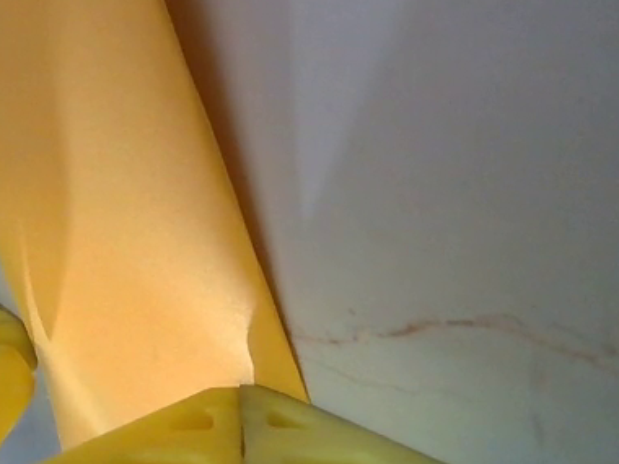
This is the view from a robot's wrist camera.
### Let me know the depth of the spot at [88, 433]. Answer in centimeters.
15.1 centimeters

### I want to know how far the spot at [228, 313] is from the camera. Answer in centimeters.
8.4 centimeters

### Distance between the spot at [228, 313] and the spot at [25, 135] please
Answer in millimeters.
51 millimeters

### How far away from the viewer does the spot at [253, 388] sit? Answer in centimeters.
8.9 centimeters

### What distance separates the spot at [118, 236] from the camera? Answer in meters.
0.097 meters

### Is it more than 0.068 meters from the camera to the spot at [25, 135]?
Yes

